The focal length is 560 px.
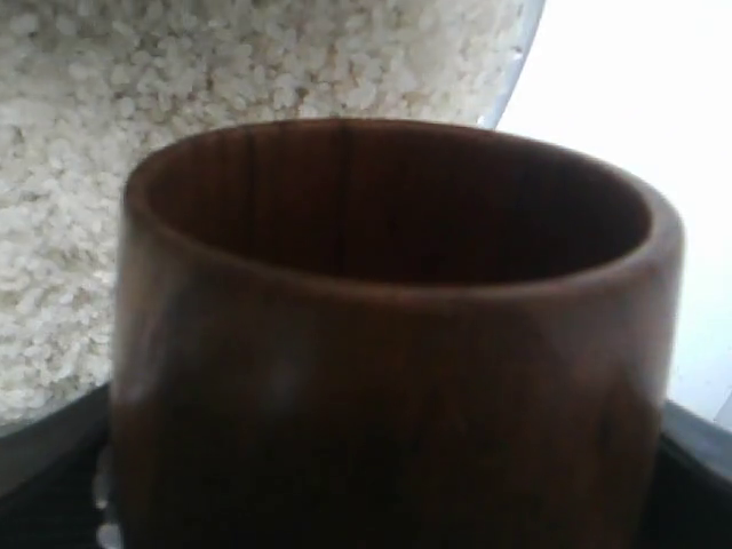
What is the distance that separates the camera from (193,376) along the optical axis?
61 millimetres

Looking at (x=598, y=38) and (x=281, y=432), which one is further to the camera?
(x=598, y=38)

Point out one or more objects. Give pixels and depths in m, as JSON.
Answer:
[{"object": "wooden cup", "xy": [389, 344], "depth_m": 0.055}]

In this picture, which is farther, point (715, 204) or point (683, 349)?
point (683, 349)

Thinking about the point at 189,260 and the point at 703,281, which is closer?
the point at 189,260

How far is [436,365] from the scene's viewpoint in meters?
0.055

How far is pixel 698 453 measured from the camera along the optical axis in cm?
7.3

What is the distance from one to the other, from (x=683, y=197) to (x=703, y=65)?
0.250 feet

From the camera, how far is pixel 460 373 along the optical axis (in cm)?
5.6

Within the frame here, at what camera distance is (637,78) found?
21.0 centimetres

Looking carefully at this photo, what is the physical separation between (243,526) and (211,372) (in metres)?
0.017

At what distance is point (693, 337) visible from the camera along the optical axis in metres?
0.406

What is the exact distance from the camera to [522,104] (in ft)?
0.637

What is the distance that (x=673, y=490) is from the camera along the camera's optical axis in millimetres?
74

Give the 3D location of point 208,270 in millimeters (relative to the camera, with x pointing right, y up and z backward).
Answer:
(-16, -2, -59)

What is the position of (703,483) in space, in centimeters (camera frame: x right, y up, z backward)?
(4.2, -2.8, -7.0)

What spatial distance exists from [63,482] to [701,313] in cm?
41.0

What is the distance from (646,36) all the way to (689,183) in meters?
0.101
